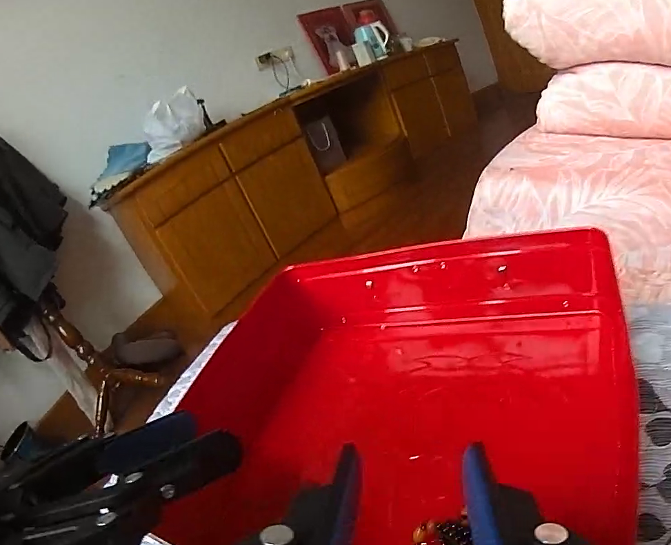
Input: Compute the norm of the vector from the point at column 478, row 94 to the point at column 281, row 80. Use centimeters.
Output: About 198.0 centimeters.
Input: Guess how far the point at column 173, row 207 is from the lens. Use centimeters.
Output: About 148.6 centimeters.
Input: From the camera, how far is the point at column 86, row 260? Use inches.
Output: About 65.9 inches.
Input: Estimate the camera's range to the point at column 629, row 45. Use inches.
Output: About 19.9 inches.
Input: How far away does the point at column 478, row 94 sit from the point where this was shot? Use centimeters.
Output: About 338.0 centimeters.
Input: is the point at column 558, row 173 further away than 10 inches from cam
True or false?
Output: True.
